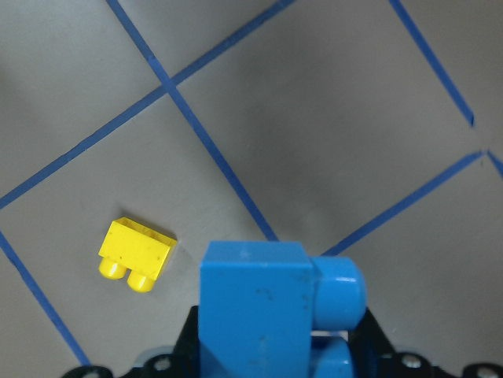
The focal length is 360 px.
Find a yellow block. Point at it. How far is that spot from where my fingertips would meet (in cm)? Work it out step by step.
Where the fingertips would meet: pixel (281, 321), depth ≈ 16.0 cm
Yellow block: pixel (134, 247), depth ≈ 35.2 cm
Ahead = object depth − fingertip depth = 35.2 − 16.0 = 19.2 cm
Right of the fingertips ≈ -12.8 cm
Down from the fingertips ≈ -0.2 cm
Total distance = √(ahead² + right² + down²) = √(19.2² + (-12.8)² + (-0.2)²) = 23.1 cm
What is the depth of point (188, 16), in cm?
37.6
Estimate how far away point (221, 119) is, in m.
0.380
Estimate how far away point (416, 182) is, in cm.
38.3
